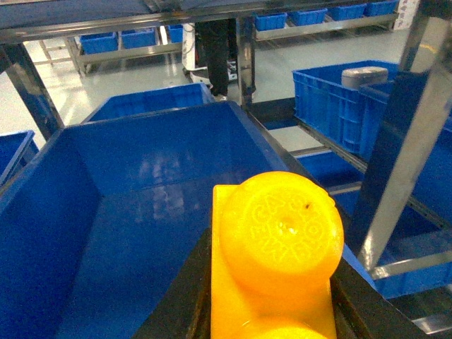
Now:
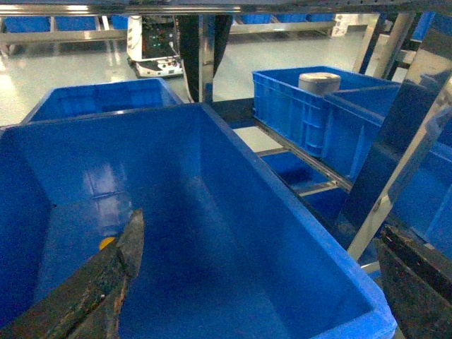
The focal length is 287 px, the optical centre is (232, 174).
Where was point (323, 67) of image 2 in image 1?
[371, 61]
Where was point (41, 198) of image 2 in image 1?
[91, 189]
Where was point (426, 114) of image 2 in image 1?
[424, 90]
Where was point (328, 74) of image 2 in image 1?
[374, 68]
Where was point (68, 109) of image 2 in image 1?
[122, 113]
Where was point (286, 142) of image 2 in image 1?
[325, 139]
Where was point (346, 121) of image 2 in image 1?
[381, 114]
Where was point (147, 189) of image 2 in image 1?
[182, 183]
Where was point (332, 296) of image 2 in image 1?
hidden
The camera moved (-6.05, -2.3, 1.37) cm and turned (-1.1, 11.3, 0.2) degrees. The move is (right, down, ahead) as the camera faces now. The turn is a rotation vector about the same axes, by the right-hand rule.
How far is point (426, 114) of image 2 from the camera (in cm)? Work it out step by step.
In image 1: (424, 90)
Lens distortion: small
Corrected for the turn = (424, 90) rotated by (1.1, -11.3, -0.2) degrees = (351, 92)
Parallax in x = 351 - 426 = -75 px
Pixels from centre = 351 - 232 = 119 px
Depth = (focal length * move right - pixels from centre * move ahead) / parallax = (287 * (-6.05) - 119 * 1.37) / (-75) = (-1736.35 - 163.03) / (-75) = -1899.38 / (-75) = 25.3 cm
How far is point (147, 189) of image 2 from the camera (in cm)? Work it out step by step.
In image 1: (182, 183)
Lens distortion: small
Corrected for the turn = (182, 183) rotated by (1.1, -11.3, -0.2) degrees = (121, 178)
Parallax in x = 121 - 147 = -26 px
Pixels from centre = 121 - 232 = -111 px
Depth = (focal length * move right - pixels from centre * move ahead) / parallax = (287 * (-6.05) - (-111) * 1.37) / (-26) = (-1736.35 - (-152.07)) / (-26) = -1584.28 / (-26) = 60.9 cm
